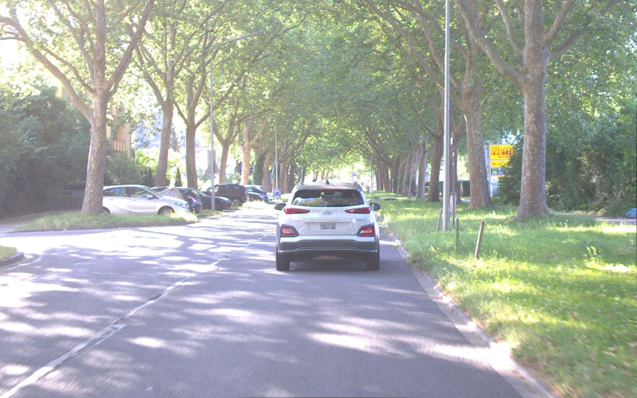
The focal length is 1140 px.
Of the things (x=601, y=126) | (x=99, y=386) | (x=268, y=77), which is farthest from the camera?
(x=268, y=77)

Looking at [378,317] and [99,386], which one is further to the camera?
[378,317]

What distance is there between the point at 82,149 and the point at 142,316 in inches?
1694

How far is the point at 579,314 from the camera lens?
1147cm

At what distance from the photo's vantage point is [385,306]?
13.8 metres

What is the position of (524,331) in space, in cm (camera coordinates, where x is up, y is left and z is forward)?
(-123, -187, 1024)

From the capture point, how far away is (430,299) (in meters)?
14.8

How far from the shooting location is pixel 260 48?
71.1 metres

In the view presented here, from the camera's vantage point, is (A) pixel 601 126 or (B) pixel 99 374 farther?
(A) pixel 601 126

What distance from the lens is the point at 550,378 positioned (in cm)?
858

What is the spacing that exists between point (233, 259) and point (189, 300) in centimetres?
800

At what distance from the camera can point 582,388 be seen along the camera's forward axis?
7820mm

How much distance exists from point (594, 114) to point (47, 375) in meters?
46.7

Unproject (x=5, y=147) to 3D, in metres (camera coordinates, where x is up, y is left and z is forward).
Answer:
(1.84, 12.16, 44.43)

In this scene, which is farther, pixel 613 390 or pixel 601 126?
pixel 601 126

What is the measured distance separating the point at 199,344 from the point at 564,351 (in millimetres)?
3363

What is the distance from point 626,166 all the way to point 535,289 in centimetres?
3478

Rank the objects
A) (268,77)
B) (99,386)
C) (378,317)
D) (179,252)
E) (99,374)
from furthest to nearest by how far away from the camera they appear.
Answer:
(268,77) → (179,252) → (378,317) → (99,374) → (99,386)

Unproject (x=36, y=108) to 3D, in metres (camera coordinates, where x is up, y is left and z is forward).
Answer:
(4.33, 14.02, 57.03)

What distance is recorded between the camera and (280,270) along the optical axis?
19.6 meters

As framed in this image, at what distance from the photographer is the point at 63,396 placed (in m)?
8.04

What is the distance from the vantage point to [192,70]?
65090 millimetres

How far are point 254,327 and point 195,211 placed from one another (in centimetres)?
3468
